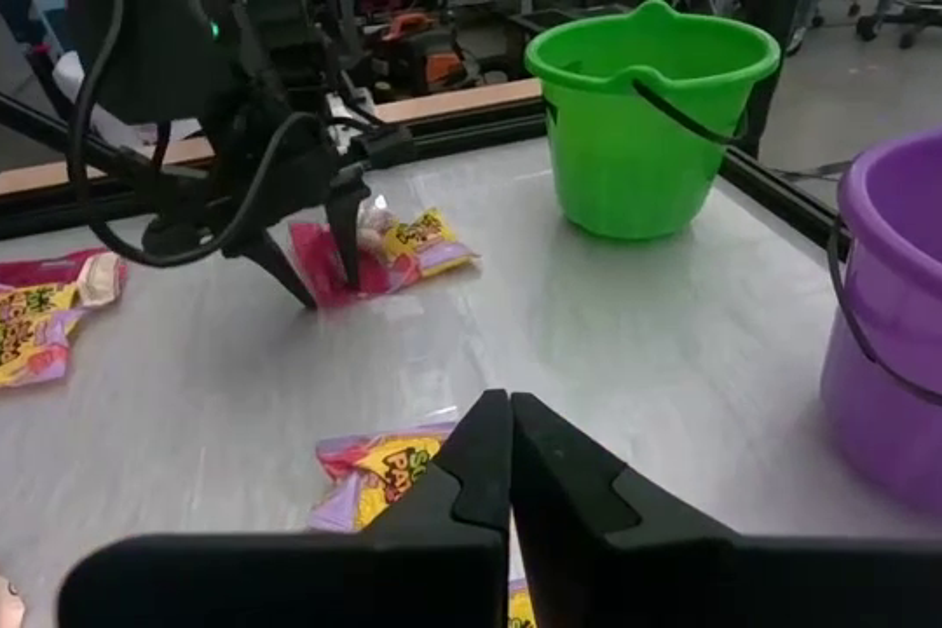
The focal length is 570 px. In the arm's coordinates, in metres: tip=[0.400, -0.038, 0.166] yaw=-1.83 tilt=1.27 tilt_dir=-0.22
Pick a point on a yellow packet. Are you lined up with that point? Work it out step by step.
Yellow packet: pixel (393, 471)
Going straight down, the gripper lands: below the picture
Offset right in the picture ≈ -0.060 m
Offset up in the picture ≈ 0.097 m
Picture right, in the arm's axes = (cos(yaw), sin(yaw)) = (cos(-1.83), sin(-1.83)) = (-0.256, -0.967)
Picture up, in the arm's axes = (-sin(yaw), cos(yaw)) = (0.967, -0.256)
Move = offset right × picture right + offset up × picture up = -0.060 × (-0.256, -0.967) + 0.097 × (0.967, -0.256) = (0.109, 0.033) m
Goal = tip + move = (0.400, -0.038) + (0.109, 0.033) = (0.509, -0.005) m
Distance to move = √(0.109² + 0.033²) = 0.114 m
Lined up (within 0.02 m)? 0.114 ≥ 0.02, so no
